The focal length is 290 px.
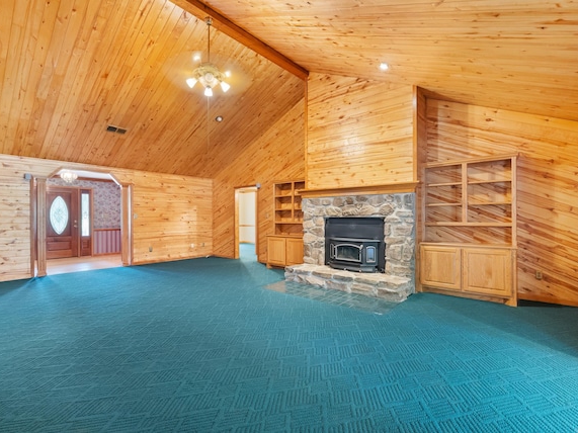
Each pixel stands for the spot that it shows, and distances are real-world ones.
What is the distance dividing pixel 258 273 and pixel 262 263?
134 cm

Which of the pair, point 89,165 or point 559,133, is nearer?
point 559,133

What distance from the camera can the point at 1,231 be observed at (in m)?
5.28

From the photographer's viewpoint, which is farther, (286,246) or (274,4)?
(286,246)

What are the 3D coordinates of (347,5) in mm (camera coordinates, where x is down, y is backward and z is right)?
(-2085, -2867, 573)

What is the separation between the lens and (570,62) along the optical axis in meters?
2.72

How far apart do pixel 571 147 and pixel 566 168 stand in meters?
0.28

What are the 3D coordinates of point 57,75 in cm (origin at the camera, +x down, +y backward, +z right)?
(-210, -413, -345)

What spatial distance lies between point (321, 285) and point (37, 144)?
5.94 meters

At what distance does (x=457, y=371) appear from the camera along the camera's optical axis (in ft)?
7.70

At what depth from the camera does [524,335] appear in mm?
3089

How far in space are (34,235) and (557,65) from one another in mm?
8431

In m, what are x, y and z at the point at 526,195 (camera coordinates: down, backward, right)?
(-0.30, -4.29, 3.41)

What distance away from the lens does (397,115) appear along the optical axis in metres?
4.70

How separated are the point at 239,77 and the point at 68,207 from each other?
6.92m

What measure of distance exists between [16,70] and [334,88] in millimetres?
4922

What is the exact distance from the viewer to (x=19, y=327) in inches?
124

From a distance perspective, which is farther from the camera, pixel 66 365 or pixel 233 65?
pixel 233 65

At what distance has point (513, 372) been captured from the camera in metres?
2.36

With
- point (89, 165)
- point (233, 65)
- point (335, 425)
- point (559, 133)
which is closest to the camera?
point (335, 425)

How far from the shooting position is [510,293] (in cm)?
403

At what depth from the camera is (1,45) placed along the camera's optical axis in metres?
3.54

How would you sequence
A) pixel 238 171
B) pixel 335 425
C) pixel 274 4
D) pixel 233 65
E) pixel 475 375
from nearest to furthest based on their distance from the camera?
pixel 335 425 → pixel 475 375 → pixel 274 4 → pixel 233 65 → pixel 238 171
